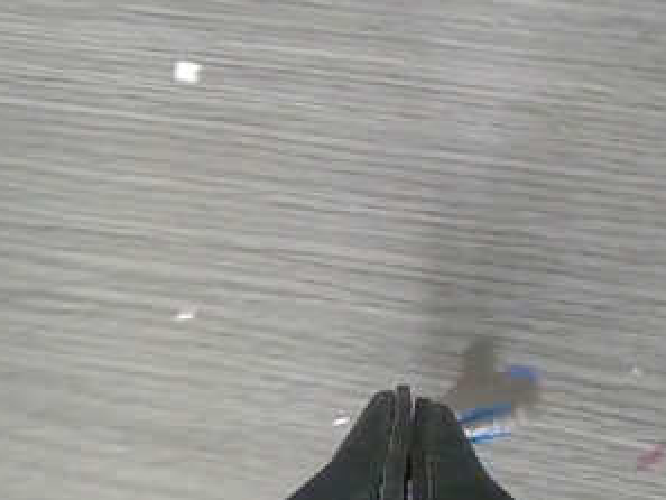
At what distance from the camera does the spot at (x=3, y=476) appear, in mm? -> approximately 258 mm
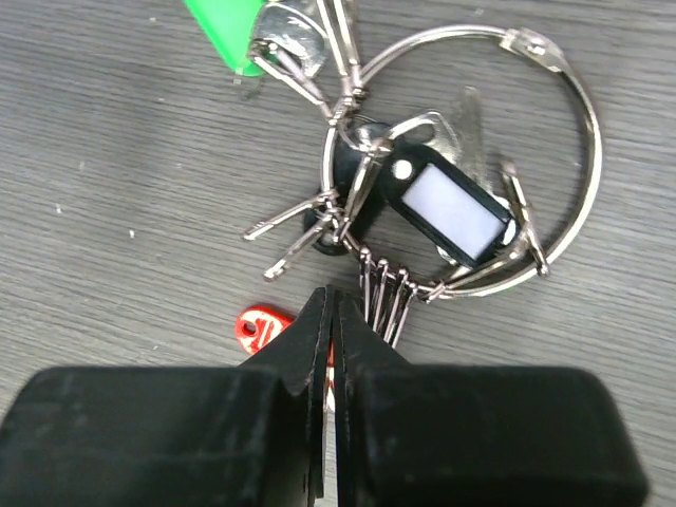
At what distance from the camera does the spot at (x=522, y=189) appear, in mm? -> approximately 127 mm
